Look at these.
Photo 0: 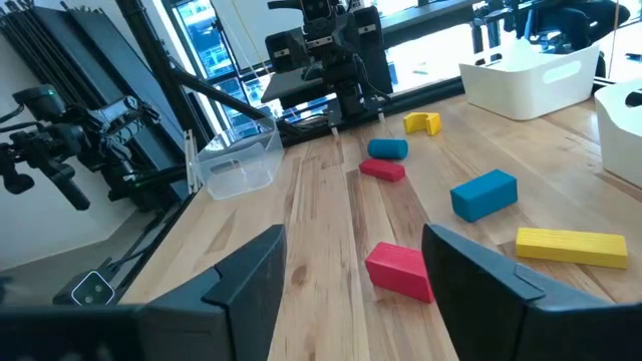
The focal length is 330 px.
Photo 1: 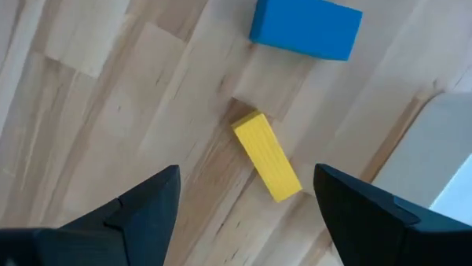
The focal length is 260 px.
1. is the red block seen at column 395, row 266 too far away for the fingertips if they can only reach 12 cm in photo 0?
yes
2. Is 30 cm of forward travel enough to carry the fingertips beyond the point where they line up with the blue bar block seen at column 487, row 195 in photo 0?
yes
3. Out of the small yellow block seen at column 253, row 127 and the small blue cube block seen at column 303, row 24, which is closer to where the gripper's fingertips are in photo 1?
the small yellow block
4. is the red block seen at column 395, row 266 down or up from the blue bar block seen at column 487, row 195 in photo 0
down
